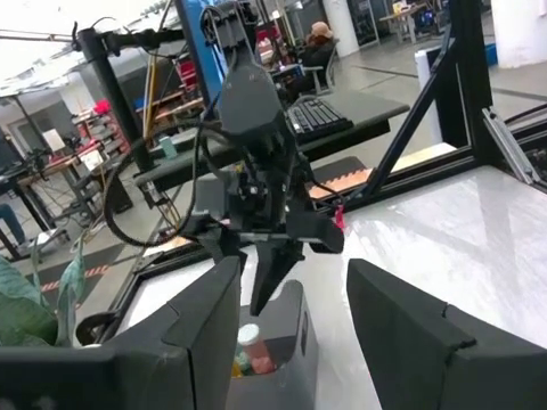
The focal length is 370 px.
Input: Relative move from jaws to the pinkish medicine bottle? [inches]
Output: left by 0.9 inches, down by 9.0 inches, forward by 9.5 inches
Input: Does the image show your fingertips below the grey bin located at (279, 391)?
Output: no
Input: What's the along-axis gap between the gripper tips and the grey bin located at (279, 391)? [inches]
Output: 6.2 inches
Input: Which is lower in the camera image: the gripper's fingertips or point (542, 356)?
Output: point (542, 356)
